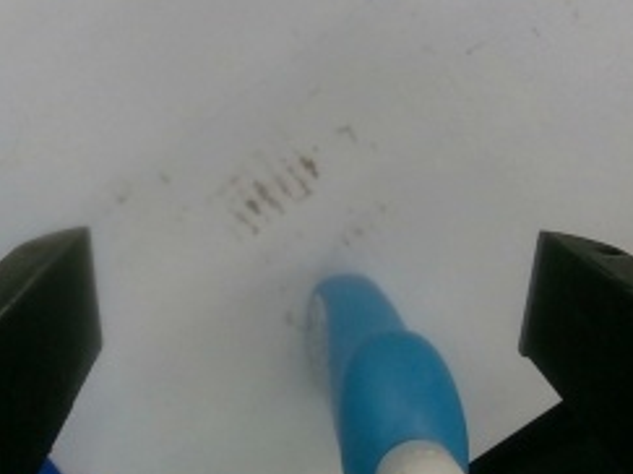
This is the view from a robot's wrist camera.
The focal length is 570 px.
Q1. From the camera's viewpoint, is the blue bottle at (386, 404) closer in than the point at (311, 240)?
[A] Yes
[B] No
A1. [A] Yes

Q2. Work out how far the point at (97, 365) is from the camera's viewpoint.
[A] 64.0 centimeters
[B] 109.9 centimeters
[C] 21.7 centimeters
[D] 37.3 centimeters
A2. [D] 37.3 centimeters

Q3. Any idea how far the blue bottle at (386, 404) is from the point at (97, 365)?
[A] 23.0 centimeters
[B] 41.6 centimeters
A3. [A] 23.0 centimeters

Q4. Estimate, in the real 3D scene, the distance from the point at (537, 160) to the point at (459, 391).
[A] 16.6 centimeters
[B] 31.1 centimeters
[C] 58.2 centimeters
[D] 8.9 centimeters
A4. [A] 16.6 centimeters

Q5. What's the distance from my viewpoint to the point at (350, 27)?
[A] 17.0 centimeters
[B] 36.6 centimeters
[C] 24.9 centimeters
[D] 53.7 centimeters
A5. [B] 36.6 centimeters

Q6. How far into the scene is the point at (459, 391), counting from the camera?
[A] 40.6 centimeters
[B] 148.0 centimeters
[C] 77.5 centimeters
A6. [A] 40.6 centimeters

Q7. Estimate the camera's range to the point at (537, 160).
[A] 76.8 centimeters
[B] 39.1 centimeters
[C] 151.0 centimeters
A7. [B] 39.1 centimeters

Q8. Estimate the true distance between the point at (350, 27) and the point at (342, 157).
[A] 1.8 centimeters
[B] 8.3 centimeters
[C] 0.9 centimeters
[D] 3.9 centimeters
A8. [B] 8.3 centimeters

